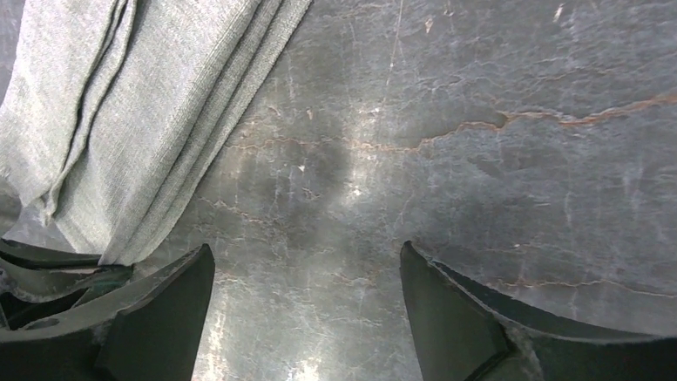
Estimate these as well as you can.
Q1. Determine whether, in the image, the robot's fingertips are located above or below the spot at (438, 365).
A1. above

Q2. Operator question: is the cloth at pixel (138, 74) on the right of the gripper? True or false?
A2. false

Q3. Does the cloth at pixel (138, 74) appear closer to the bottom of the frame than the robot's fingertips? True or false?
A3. false

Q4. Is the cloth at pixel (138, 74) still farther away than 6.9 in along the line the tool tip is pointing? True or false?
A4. false

